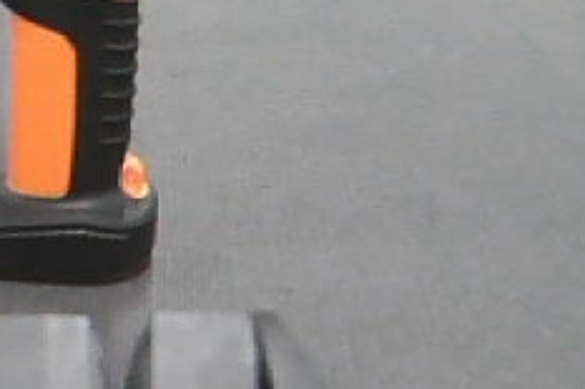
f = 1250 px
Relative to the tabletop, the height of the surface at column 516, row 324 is 0 mm.
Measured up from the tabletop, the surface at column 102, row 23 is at 93 mm.
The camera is 234 mm above the tabletop.
